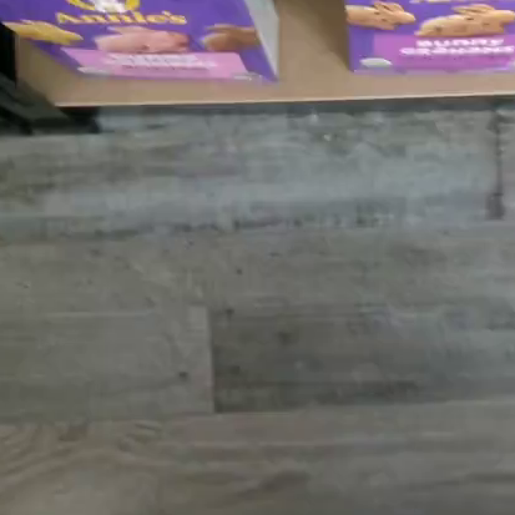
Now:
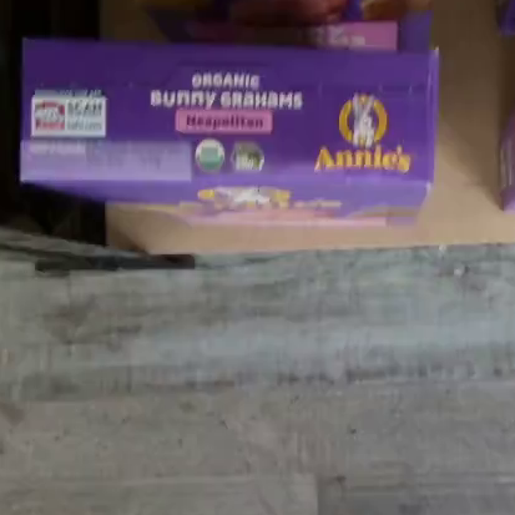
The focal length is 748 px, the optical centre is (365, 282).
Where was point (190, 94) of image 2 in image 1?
out of view
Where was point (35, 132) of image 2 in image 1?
out of view
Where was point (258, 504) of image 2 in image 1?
[158, 333]
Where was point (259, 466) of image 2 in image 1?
[159, 302]
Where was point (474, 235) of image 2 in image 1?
[329, 92]
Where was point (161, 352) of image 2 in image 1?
[73, 206]
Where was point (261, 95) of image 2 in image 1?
out of view
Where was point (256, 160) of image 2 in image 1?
out of view
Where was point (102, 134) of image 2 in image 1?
out of view
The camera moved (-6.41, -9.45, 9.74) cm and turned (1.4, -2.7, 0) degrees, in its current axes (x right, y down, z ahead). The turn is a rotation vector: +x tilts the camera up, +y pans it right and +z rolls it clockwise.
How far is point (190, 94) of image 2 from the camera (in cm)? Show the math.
Match in image 1: out of view, so can't triangulate
Depth by eye ≈ 24.5 cm
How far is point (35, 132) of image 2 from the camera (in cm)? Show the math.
Match in image 1: out of view, so can't triangulate
Depth by eye ≈ 24.8 cm
